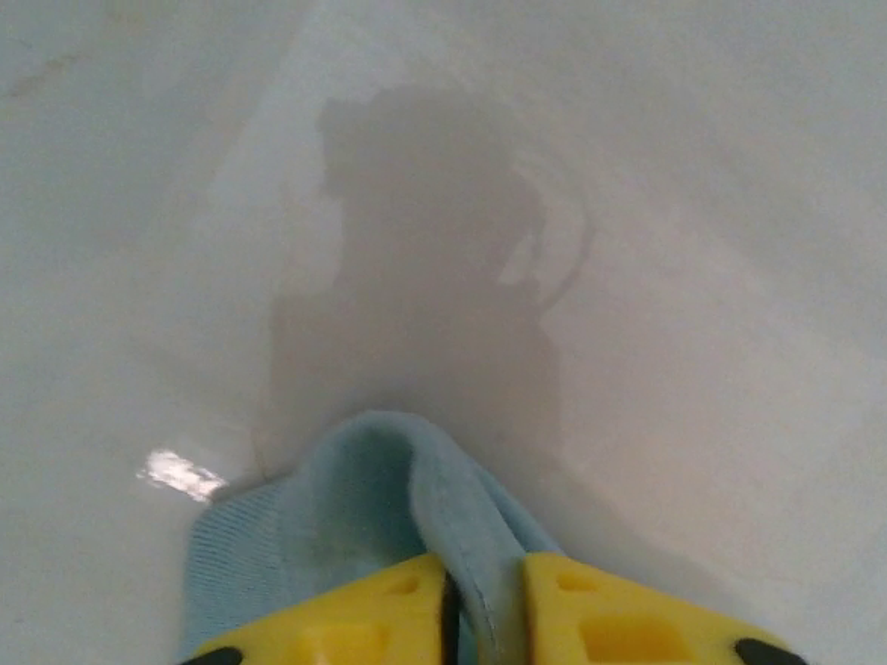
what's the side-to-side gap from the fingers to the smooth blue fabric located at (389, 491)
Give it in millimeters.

Left: 17 millimeters.

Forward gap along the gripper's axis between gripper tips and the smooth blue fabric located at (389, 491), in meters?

0.011 meters.

